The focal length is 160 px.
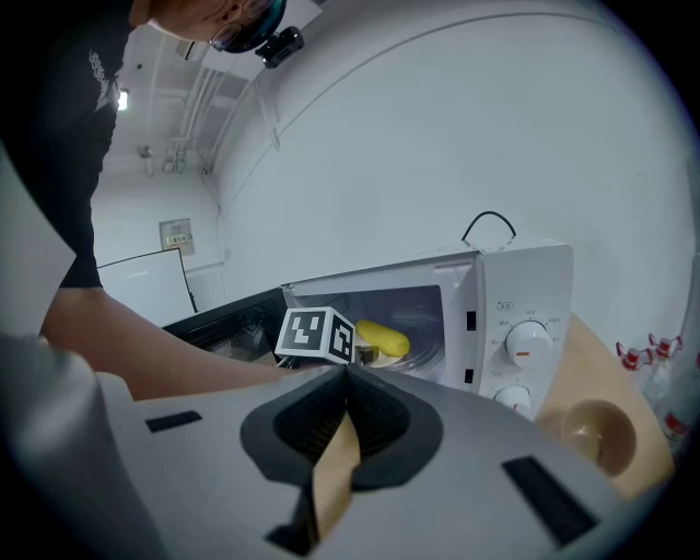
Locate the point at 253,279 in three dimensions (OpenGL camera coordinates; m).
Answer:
(-1.058, 0.019, -1.650)

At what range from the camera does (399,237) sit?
0.674 meters

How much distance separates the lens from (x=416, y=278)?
17.2cm

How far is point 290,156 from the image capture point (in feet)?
2.989

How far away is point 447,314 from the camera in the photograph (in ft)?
0.529

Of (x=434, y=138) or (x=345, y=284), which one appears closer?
(x=345, y=284)

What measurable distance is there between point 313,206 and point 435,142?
69.3cm

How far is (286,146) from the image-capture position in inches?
35.81

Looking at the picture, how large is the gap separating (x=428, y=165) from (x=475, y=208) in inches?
9.46

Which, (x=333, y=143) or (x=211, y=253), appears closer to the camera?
(x=333, y=143)

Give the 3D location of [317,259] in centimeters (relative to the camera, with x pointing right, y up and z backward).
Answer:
(-19.9, 13.1, -99.3)

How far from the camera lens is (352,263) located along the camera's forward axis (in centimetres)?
84.8

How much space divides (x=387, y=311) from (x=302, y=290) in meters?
0.294

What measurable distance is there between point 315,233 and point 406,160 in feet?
2.020

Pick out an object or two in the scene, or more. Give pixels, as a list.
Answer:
- corn (383, 339)

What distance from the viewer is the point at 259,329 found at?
282mm

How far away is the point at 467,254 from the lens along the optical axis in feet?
0.440

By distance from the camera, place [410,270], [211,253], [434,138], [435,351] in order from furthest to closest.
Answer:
[211,253]
[434,138]
[435,351]
[410,270]
